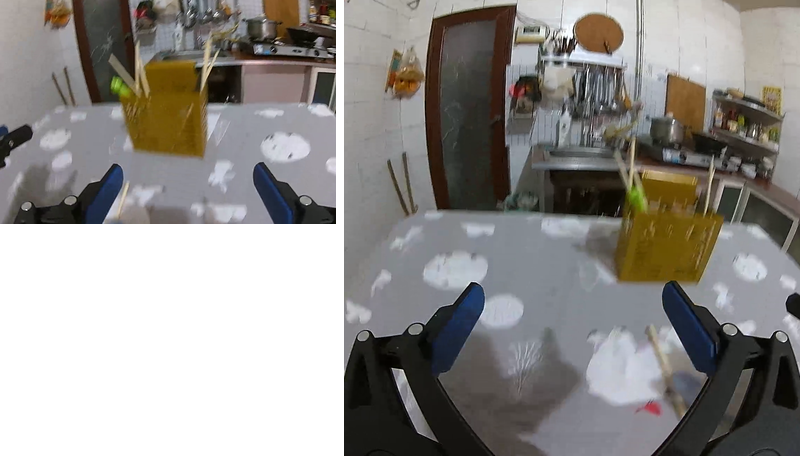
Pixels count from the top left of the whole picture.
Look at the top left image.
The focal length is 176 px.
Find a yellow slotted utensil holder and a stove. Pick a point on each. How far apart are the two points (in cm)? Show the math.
Yellow slotted utensil holder: pixel (169, 124), depth: about 30.7 cm
Stove: pixel (286, 47), depth: about 102.5 cm
Difference across the image: about 87.5 cm
Depth difference = 102.5 - 30.7 = 71.8 cm
Distance = sqrt(difference across the image^2 + depth difference^2) = sqrt(87.5^2 + 71.8^2) = 113.2 cm
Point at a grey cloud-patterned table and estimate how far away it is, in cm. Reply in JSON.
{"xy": [243, 133], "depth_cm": 37.6}
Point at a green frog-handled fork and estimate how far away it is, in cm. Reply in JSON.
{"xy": [118, 87], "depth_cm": 29.3}
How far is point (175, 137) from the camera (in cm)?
31.7
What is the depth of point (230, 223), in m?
0.201
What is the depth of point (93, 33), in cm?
141.9
